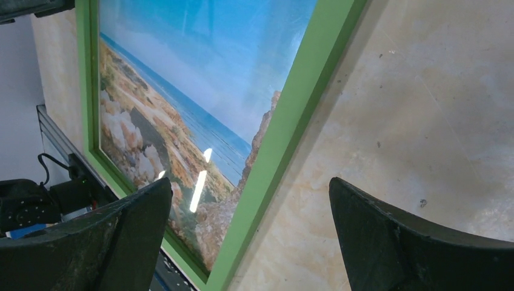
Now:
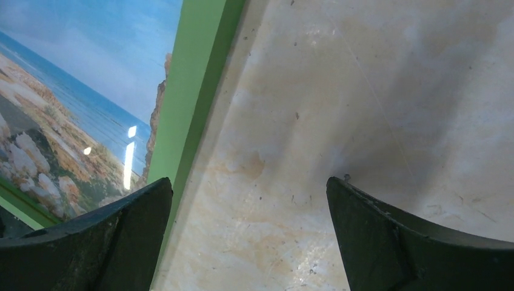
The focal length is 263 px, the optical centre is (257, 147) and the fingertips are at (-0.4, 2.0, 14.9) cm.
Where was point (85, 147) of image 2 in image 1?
[195, 159]
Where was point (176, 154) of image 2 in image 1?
[270, 171]
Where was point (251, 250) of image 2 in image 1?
[323, 265]
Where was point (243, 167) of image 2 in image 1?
[326, 186]
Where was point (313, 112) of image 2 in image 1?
[393, 142]
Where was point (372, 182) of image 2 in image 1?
[449, 209]
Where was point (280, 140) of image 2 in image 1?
[361, 164]
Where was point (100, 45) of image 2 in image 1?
[223, 83]
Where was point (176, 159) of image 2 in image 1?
[270, 175]
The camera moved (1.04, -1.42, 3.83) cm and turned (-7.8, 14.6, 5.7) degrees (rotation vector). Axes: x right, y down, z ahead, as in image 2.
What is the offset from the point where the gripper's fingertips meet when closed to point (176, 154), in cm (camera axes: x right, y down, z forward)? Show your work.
Same point in image 1: (270, 171)
Lens distortion: small
With the camera's turn undone = (270, 171) rotated by (7.8, -14.6, -5.7) degrees = (203, 137)
Disparity in x = 203 − 176 = 27 px
Pixels from centre = 203 − 257 = -54 px
Depth = (focal length × move right − pixels from centre × move ahead) / disparity = (263 × 1.04 − (-54) × 3.83) / 27 = (273.52 − (-206.82)) / 27 = 480.34 / 27 = 17.8 cm
Right of the camera = (x − centre x) × depth / focal length = (176 − 257) × 17.8 / 263 = -5.5 cm
Down from the camera = (y − centre y) × depth / focal length = (154 − 147) × 17.8 / 263 = 0.5 cm
From the fingertips = (right, down, depth) − fingertips = (-5.5, 0.5, 17.8) − (-0.4, 2.0, 14.9) = (-5.1, -1.5, 2.9) cm
Is that point where the fingertips would close? no
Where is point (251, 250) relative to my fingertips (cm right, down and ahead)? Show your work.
Same point in image 1: (323, 265)
Lens distortion: small
With the camera's turn undone = (323, 265) rotated by (7.8, -14.6, -5.7) degrees = (262, 218)
Disparity in y = 218 − 250 = -32 px
Pixels from centre = 218 − 147 = 71 px
Depth = (focal length × move down − pixels from centre × move ahead) / disparity = (263 × (-1.42) − 71 × 3.83) / (-32) = (-373.46 − 271.93) / (-32) = -645.39 / (-32) = 20.2 cm
Right of the camera = (x − centre x) × depth / focal length = (251 − 257) × 20.2 / 263 = -0.5 cm
Down from the camera = (y − centre y) × depth / focal length = (250 − 147) × 20.2 / 263 = 7.9 cm
From the fingertips = (right, down, depth) − fingertips = (-0.5, 7.9, 20.2) − (-0.4, 2.0, 14.9) = (-0.1, 5.9, 5.3) cm
Is that point where the fingertips would close? no
